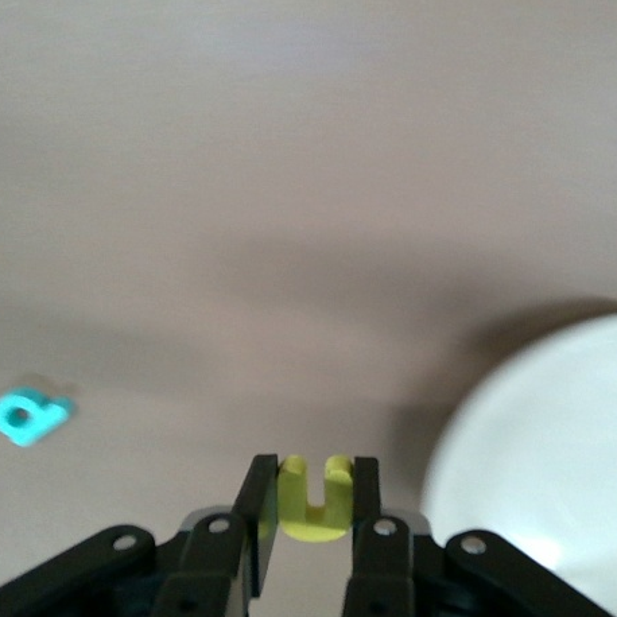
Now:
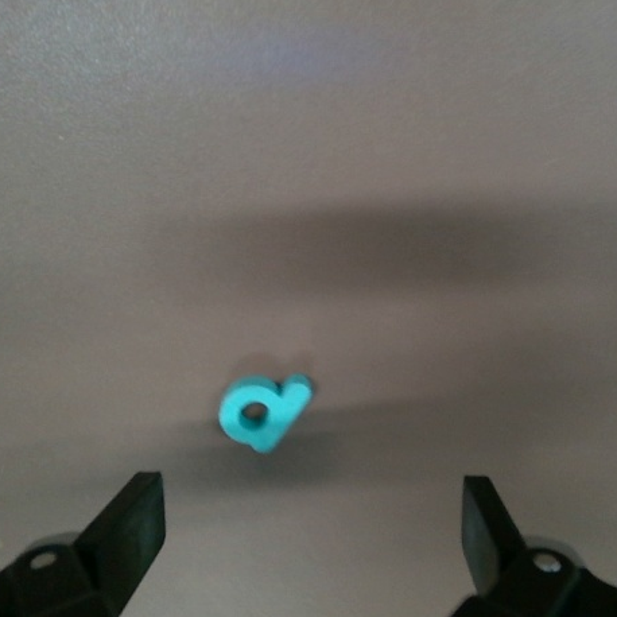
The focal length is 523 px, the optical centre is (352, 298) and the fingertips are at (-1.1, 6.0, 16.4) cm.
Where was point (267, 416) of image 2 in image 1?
[30, 421]
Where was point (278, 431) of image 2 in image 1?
[33, 434]
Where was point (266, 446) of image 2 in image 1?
[21, 441]
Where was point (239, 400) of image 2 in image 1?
[9, 403]
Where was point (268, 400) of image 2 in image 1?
[32, 410]
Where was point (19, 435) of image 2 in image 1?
out of view
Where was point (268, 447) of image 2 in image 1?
[23, 442]
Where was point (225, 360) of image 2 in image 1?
[15, 371]
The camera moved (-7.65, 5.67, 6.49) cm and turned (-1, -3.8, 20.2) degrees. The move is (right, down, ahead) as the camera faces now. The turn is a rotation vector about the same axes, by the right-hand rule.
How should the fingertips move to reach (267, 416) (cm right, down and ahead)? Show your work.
Match in image 1: (30, 421)
Lens distortion: small
Corrected for the turn = (30, 421) rotated by (1, 3.8, -20.2) degrees = (134, 501)
Parallax in x = 134 − 267 = -133 px
Pixels from centre = 134 − 352 = -218 px
Depth = (focal length × move right − pixels from centre × move ahead) / parallax = (523 × (-7.65) − (-218) × 6.49) / (-133) = (-4000.95 − (-1414.82)) / (-133) = -2586.13 / (-133) = 19.4 cm
Right of the camera = (x − centre x) × depth / focal length = (267 − 352) × 19.4 / 523 = -3.2 cm
Down from the camera = (y − centre y) × depth / focal length = (416 − 298) × 19.4 / 523 = 4.4 cm
From the fingertips = (right, down, depth) − fingertips = (-3.2, 4.4, 19.4) − (-1.1, 6.0, 16.4) = (-2.1, -1.6, 3.0) cm
Would closing now pinch that exact spot? no
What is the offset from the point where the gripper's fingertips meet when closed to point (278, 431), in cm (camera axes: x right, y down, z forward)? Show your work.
Match in image 1: (33, 434)
Lens distortion: small
Corrected for the turn = (33, 434) rotated by (1, 3.8, -20.2) degrees = (141, 512)
Parallax in x = 141 − 278 = -137 px
Pixels from centre = 141 − 352 = -211 px
Depth = (focal length × move right − pixels from centre × move ahead) / parallax = (523 × (-7.65) − (-211) × 6.49) / (-137) = (-4000.95 − (-1369.39)) / (-137) = -2631.56 / (-137) = 19.2 cm
Right of the camera = (x − centre x) × depth / focal length = (278 − 352) × 19.2 / 523 = -2.7 cm
Down from the camera = (y − centre y) × depth / focal length = (431 − 298) × 19.2 / 523 = 4.9 cm
From the fingertips = (right, down, depth) − fingertips = (-2.7, 4.9, 19.2) − (-1.1, 6.0, 16.4) = (-1.6, -1.1, 2.8) cm
Would closing now pinch that exact spot? no
